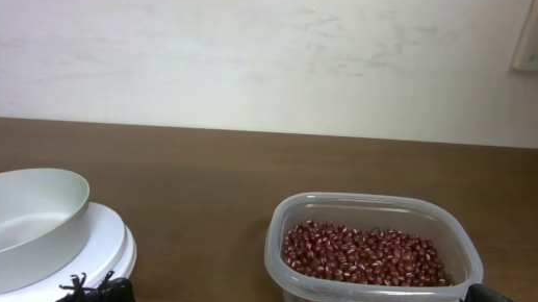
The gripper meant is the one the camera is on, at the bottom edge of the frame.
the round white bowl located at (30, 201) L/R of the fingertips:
left
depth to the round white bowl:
30.8 centimetres
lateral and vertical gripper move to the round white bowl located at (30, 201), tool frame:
left 25.1 centimetres, down 7.9 centimetres
